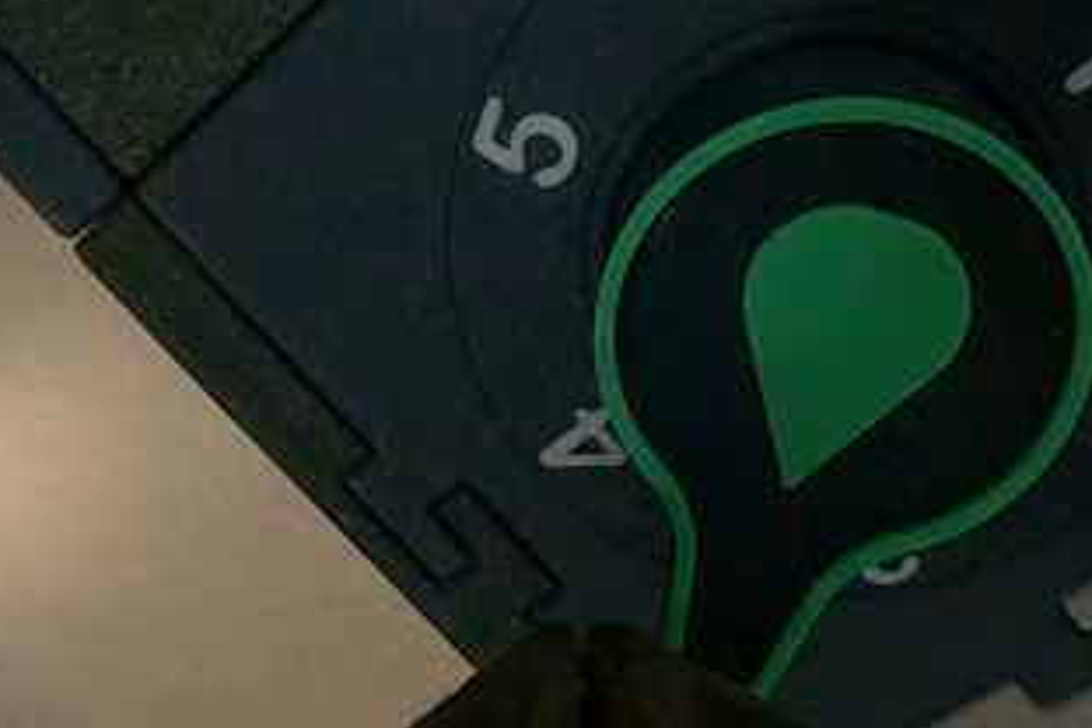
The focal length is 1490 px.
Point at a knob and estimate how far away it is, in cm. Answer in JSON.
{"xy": [848, 334], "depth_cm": 12.5}
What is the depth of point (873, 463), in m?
0.129
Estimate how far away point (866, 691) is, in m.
0.162
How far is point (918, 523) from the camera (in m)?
0.130
